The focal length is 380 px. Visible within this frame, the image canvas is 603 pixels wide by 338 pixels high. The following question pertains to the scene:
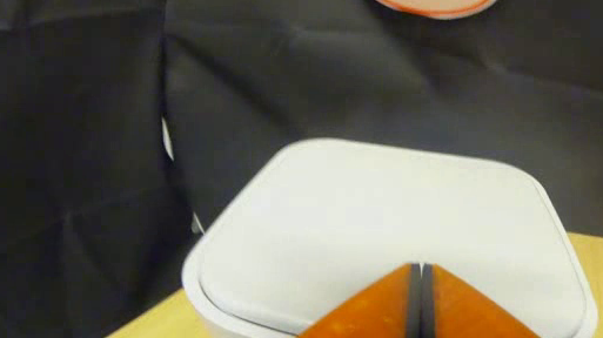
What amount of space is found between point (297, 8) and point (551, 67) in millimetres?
445

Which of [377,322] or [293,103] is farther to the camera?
[293,103]

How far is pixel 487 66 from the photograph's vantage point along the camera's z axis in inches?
19.03

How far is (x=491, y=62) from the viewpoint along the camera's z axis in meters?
0.475

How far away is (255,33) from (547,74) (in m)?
0.531

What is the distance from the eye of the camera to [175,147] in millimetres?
961

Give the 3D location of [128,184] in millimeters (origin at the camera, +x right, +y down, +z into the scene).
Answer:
(-422, 64, 850)

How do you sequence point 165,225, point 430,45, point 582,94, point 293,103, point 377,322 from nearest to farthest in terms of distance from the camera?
point 377,322, point 582,94, point 430,45, point 293,103, point 165,225

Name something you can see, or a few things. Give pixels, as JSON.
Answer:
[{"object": "garbage bin lid", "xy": [386, 225]}]

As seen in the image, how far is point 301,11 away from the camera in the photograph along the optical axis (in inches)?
24.17

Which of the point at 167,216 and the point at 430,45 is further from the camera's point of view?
the point at 167,216

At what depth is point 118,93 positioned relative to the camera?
0.744m

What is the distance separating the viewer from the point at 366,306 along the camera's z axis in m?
0.118

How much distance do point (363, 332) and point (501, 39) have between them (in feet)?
1.661

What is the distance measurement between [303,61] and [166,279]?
749mm

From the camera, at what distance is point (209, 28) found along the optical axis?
0.732m

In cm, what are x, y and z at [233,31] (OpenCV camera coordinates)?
(-15.0, -29.9, 70.5)

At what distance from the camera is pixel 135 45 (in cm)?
72.9
